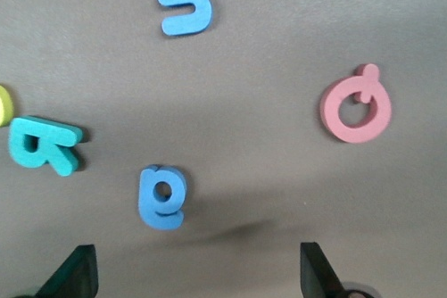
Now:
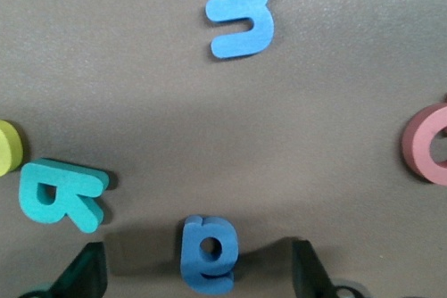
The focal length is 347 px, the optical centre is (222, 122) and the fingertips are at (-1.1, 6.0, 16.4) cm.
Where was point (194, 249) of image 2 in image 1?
[149, 191]
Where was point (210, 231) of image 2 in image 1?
[162, 176]
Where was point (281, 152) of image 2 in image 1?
[221, 113]
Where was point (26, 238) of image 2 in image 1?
[14, 180]
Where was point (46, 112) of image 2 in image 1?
[32, 78]
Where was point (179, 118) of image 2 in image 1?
[139, 84]
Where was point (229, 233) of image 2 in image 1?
[178, 179]
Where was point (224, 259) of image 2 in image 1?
[173, 200]
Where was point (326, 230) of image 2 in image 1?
[259, 180]
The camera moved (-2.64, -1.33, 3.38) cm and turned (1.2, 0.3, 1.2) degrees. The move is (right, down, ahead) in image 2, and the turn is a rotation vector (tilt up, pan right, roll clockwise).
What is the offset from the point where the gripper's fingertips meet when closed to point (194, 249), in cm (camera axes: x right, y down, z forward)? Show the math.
Same point in image 1: (149, 191)
Lens distortion: small
With the camera's turn undone = (149, 191) rotated by (-1.2, -0.3, -1.2) degrees = (148, 200)
Shift in y = 200 - 249 = -49 px
Pixels from centre = 200 - 122 = 78 px
Depth = (focal length * move down - pixels from centre * move ahead) / shift = (347 * (-1.33) - 78 * 3.38) / (-49) = (-461.51 - 263.64) / (-49) = -725.15 / (-49) = 14.8 cm
Right of the camera = (x - centre x) * depth / focal length = (194 - 222) * 14.8 / 347 = -1.2 cm
Down from the camera = (y - centre y) * depth / focal length = (249 - 122) * 14.8 / 347 = 5.4 cm
Offset = (right, down, depth) - fingertips = (-1.2, 5.4, 14.8) - (-1.1, 6.0, 16.4) = (-0.1, -0.6, -1.6) cm
Between the fingers? yes
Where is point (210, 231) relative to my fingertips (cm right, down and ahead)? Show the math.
Same point in image 1: (162, 176)
Lens distortion: small
With the camera's turn undone = (162, 176) rotated by (-1.2, -0.3, -1.2) degrees = (161, 185)
Shift in x = 161 - 210 = -49 px
Pixels from centre = 161 - 222 = -61 px
Depth = (focal length * move right - pixels from centre * move ahead) / shift = (347 * (-2.64) - (-61) * 3.38) / (-49) = (-916.08 - (-206.18)) / (-49) = -709.9 / (-49) = 14.5 cm
Right of the camera = (x - centre x) * depth / focal length = (210 - 222) * 14.5 / 347 = -0.5 cm
Down from the camera = (y - centre y) * depth / focal length = (231 - 122) * 14.5 / 347 = 4.6 cm
Offset = (right, down, depth) - fingertips = (-0.5, 4.6, 14.5) - (-1.1, 6.0, 16.4) = (0.6, -1.4, -1.9) cm
Between the fingers? maybe
